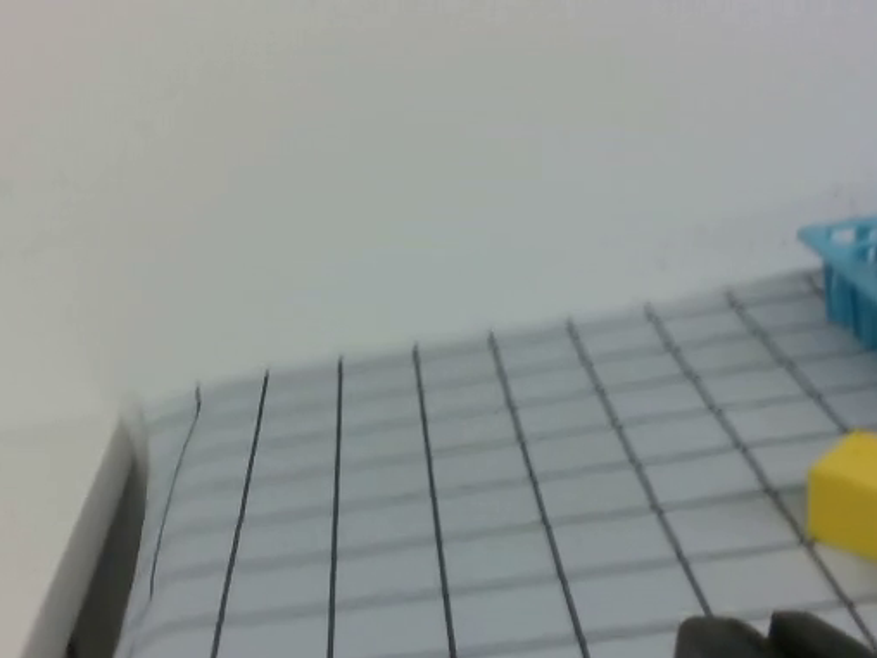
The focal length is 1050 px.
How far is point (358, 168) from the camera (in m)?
0.608
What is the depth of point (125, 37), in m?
0.570
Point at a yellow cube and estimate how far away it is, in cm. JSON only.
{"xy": [857, 479], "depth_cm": 39.0}
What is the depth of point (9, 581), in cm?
51.8
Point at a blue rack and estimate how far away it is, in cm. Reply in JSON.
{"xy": [860, 249], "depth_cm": 54.9}
